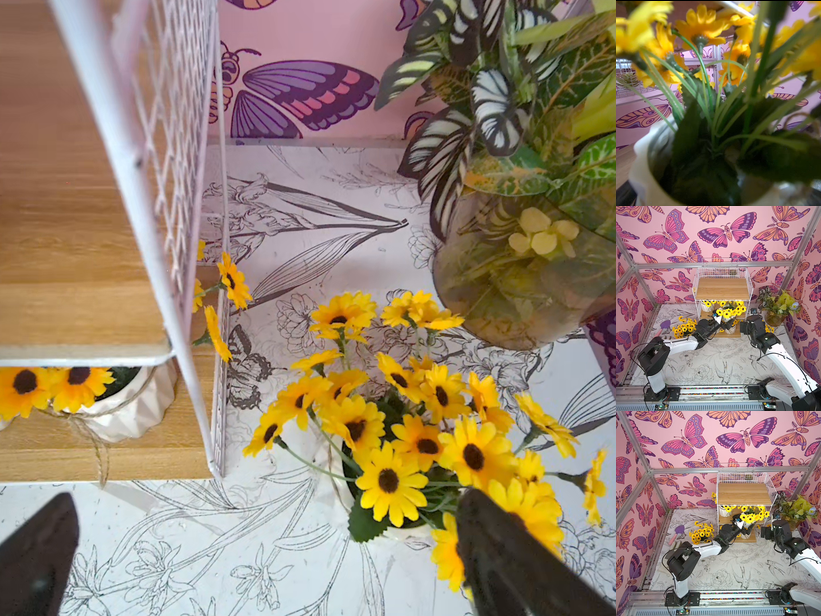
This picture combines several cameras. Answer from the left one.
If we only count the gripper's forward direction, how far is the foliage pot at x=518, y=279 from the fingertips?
Around 23.7 cm.

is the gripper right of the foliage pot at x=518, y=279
Nope.

